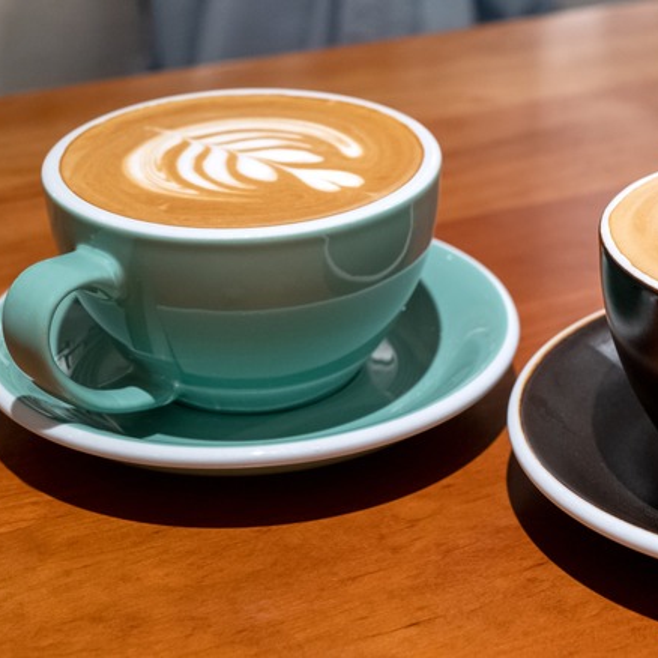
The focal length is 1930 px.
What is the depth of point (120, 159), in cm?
56.4
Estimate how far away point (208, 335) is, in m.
0.54
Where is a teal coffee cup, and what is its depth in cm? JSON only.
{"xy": [229, 248], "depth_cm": 52.0}
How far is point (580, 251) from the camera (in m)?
0.70
